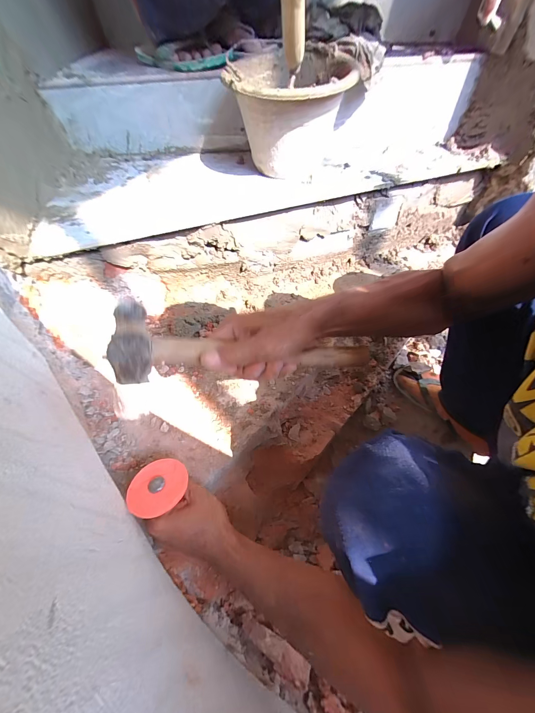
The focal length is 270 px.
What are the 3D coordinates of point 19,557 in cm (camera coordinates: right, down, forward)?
(-14.5, 11.7, 15.6)

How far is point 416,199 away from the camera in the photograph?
635 millimetres

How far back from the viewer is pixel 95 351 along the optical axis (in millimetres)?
592

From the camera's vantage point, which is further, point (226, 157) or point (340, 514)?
point (226, 157)

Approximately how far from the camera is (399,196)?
610mm

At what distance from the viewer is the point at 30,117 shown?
0.600 metres

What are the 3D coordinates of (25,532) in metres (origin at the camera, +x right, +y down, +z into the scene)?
(-0.155, 0.113, 0.172)

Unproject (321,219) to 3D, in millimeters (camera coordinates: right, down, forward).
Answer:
(122, -311, 606)

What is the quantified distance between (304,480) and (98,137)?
1006 mm

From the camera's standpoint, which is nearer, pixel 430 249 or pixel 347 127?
pixel 347 127

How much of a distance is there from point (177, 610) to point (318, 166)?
833 millimetres

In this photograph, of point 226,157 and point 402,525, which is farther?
point 226,157

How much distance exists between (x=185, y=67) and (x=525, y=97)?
708 millimetres

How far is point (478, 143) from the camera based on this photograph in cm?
60.6

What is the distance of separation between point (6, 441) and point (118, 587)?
0.491 ft

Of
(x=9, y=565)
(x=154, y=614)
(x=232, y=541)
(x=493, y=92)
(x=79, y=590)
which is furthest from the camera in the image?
(x=493, y=92)

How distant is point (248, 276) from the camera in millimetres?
672

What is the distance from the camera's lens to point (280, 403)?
527mm

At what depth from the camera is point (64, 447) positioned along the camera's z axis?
296mm

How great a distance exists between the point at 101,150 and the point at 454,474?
1.024m

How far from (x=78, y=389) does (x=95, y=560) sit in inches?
16.26

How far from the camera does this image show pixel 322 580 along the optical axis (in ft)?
1.016

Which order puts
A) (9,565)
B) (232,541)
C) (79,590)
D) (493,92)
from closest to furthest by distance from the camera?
(9,565) → (79,590) → (232,541) → (493,92)
